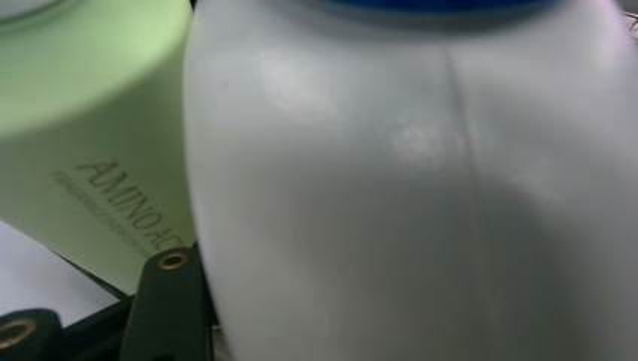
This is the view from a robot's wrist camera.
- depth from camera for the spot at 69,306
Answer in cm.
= 22.2
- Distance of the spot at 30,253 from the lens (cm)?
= 24.3
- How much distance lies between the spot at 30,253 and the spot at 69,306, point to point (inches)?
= 2.4
